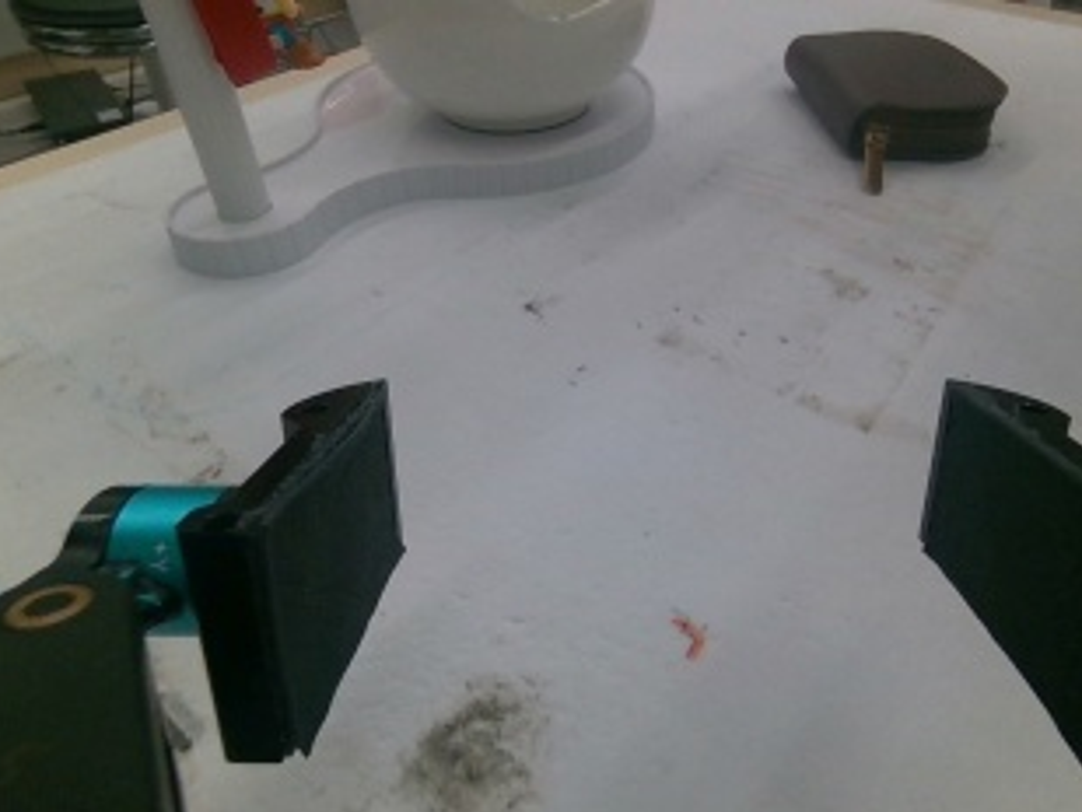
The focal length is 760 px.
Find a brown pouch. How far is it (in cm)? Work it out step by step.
Position in the image: (901, 96)
Edge pixels: (810, 106), (996, 106)
Span in the image = 996 - 810 = 186 px
Real span ~ 8.6 cm
Distance from the camera = focal length * real span / span in the image = 760 * 8.6 / 186 = 35.1 cm
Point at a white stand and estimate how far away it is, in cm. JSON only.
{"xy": [386, 155], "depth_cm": 33.3}
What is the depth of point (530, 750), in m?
0.156
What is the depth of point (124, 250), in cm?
30.0
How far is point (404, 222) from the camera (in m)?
0.317
